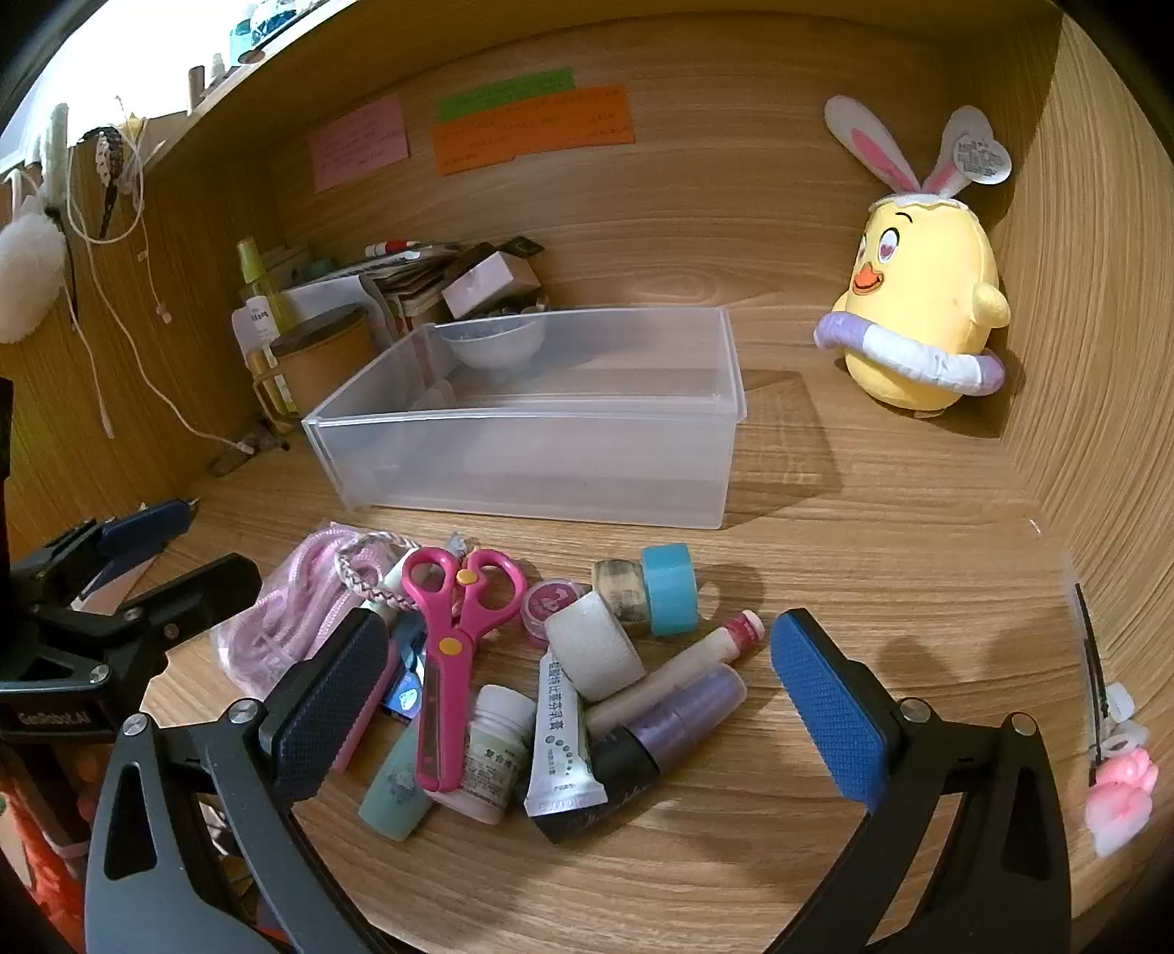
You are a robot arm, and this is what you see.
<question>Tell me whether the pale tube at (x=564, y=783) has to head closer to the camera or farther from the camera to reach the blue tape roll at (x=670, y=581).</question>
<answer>farther</answer>
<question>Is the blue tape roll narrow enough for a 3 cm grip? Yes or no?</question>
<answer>yes</answer>
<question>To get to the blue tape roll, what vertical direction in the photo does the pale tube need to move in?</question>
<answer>up</answer>
